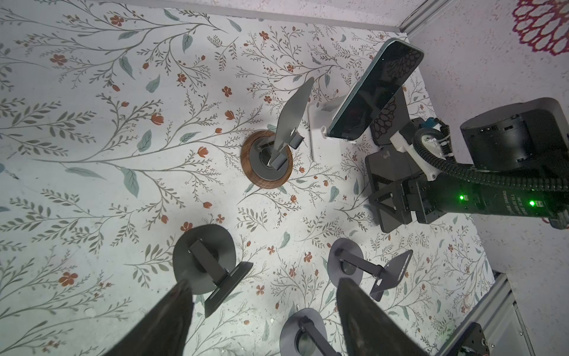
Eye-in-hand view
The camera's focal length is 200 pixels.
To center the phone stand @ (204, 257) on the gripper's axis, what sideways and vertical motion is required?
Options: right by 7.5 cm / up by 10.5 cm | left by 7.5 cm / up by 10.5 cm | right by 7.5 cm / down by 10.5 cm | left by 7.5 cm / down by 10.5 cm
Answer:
left by 7.5 cm / down by 10.5 cm
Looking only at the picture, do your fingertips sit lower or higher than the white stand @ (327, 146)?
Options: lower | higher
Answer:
lower
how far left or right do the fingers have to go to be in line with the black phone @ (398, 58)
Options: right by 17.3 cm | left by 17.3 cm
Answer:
right by 17.3 cm
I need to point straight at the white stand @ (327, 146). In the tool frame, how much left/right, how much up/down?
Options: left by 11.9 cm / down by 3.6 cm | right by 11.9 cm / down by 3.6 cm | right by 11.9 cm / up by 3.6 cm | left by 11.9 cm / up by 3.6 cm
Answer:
right by 11.9 cm / down by 3.6 cm
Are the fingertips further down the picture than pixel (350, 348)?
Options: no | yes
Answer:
no
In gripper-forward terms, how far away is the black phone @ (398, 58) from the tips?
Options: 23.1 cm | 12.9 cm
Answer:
23.1 cm
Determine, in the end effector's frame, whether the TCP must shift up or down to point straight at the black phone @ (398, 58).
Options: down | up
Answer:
up
